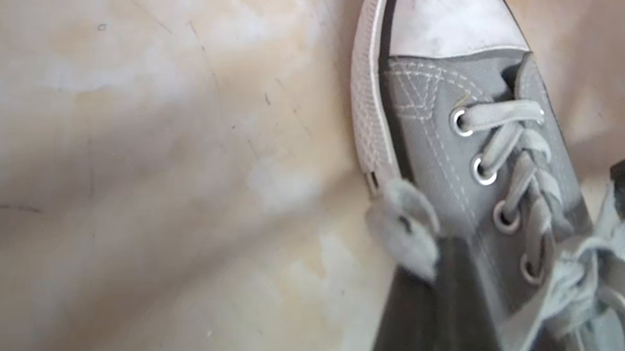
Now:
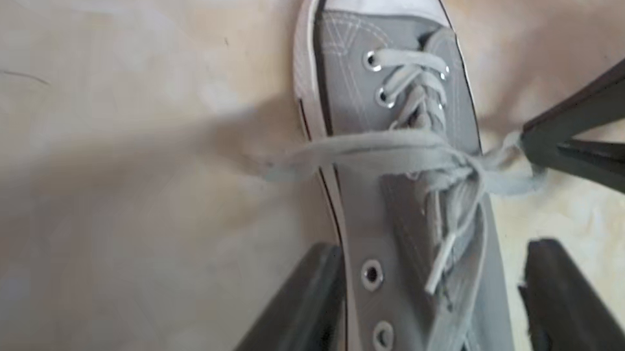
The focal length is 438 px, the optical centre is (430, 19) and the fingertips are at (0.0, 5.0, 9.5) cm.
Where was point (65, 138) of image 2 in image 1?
[82, 285]
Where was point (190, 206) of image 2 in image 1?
[261, 340]
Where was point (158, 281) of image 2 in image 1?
out of view
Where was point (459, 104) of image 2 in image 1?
[558, 151]
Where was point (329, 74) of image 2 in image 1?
[412, 146]
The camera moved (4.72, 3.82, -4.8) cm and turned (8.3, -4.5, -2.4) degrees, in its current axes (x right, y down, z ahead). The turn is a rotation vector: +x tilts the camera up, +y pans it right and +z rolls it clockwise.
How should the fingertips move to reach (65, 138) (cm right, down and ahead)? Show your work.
In image 1: (82, 285)
Lens distortion: small
Without the rotation = (82, 285) rotated by (-8.3, 4.5, 2.4) degrees = (92, 345)
Parallax in y = 345 − 138 = 207 px
Pixels from centre = 345 − 19 = 326 px
Depth = (focal length × move down − pixels from centre × move ahead) ÷ parallax = (438 × 3.82 − 326 × (-4.8)) ÷ 207 = (1673.16 − (-1564.8)) ÷ 207 = 3237.96 ÷ 207 = 15.6 cm
Right of the camera ≈ -13.1 cm
Down from the camera ≈ 4.0 cm
From the fingertips = (right, down, depth) − fingertips = (-13.1, 4.0, 15.6) − (0.0, 5.0, 9.5) = (-13.1, -1.0, 6.1) cm
Between the fingers? no
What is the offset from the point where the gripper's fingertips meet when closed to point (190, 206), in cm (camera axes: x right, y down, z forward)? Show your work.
In image 1: (261, 340)
Lens distortion: small
Without the rotation = (261, 340) rotated by (-8.3, 4.5, 2.4) degrees = (265, 430)
Parallax in y = 430 − 206 = 224 px
Pixels from centre = 430 − 19 = 411 px
Depth = (focal length × move down − pixels from centre × move ahead) ÷ parallax = (438 × 3.82 − 411 × (-4.8)) ÷ 224 = (1673.16 − (-1972.8)) ÷ 224 = 3645.96 ÷ 224 = 16.3 cm
Right of the camera ≈ -9.0 cm
Down from the camera ≈ 6.5 cm
From the fingertips = (right, down, depth) − fingertips = (-9.0, 6.5, 16.3) − (0.0, 5.0, 9.5) = (-9.0, 1.5, 6.8) cm
Between the fingers? no
